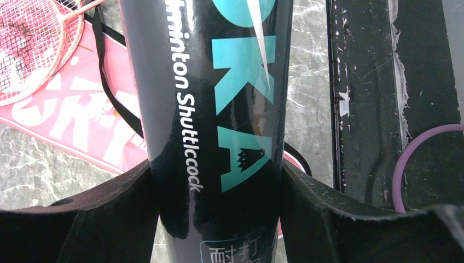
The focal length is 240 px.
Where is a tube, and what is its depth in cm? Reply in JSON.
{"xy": [208, 47], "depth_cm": 7.1}
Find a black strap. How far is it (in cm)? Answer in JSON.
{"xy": [131, 119], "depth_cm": 33.4}
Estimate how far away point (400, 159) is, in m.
0.22
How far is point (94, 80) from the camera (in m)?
0.37
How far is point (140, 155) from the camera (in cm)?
31.7
